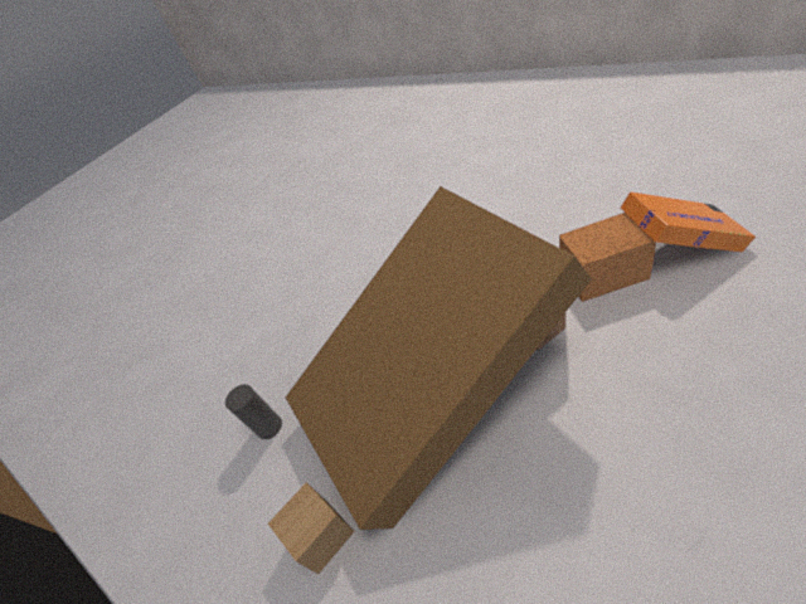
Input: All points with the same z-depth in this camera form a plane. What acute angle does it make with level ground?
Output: 46 deg
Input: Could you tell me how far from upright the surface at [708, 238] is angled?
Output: 0 deg
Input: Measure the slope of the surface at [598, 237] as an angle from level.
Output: 0 deg
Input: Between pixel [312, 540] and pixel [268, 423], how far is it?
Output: 12 cm
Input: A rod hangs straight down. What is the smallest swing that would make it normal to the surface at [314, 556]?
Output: 90 deg
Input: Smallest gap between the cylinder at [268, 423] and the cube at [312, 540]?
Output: 8 cm
